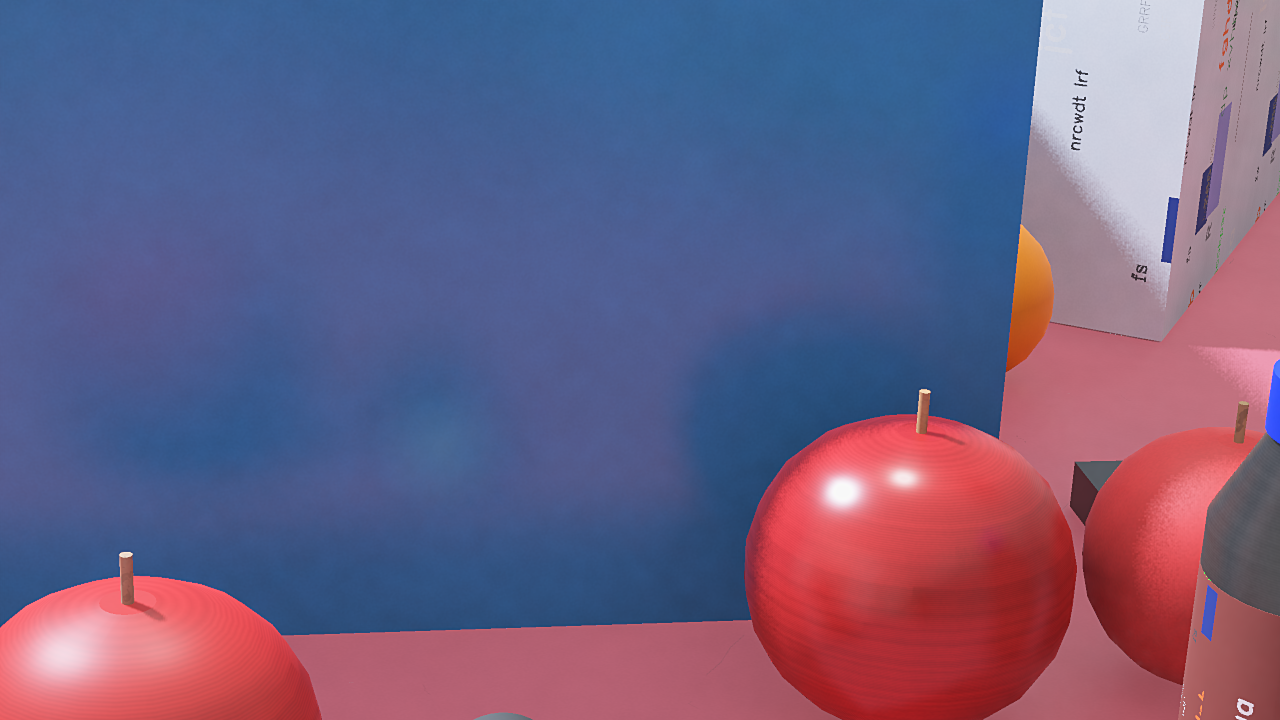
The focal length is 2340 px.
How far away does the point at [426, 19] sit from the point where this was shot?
Around 21.4 inches.
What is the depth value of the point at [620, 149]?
The depth is 22.1 inches.
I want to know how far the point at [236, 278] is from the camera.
It's 22.0 inches away.
